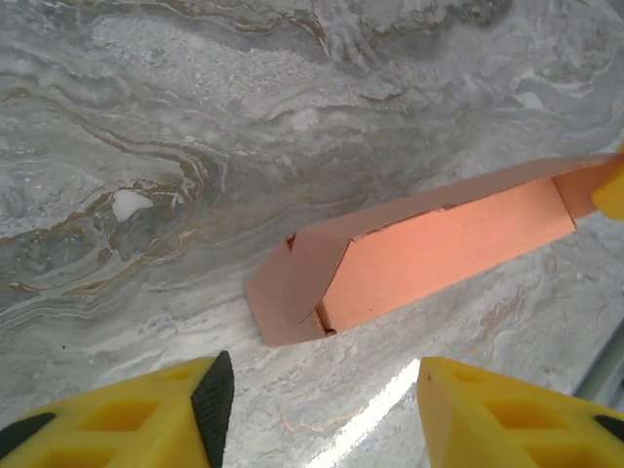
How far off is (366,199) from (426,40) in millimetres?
174

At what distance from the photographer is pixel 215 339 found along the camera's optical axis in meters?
0.222

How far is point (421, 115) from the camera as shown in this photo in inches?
12.50

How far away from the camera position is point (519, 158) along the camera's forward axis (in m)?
0.341

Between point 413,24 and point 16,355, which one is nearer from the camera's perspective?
point 16,355

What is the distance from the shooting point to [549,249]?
1.062 ft

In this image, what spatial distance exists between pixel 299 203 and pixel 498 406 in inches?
8.08

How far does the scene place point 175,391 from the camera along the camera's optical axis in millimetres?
71

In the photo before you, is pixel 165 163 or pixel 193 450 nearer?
pixel 193 450

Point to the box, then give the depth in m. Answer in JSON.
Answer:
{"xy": [439, 248], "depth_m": 0.158}

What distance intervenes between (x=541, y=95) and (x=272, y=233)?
0.311 m

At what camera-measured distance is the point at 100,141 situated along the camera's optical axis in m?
0.231

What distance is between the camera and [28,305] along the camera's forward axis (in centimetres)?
19.8

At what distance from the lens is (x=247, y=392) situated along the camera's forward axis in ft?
0.722

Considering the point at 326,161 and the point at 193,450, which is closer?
the point at 193,450

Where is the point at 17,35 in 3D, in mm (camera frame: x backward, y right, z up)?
(-231, -183, 121)

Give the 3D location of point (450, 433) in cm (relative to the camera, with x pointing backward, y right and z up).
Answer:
(-7.0, 2.5, -3.7)

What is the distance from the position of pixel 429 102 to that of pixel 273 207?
0.170 metres
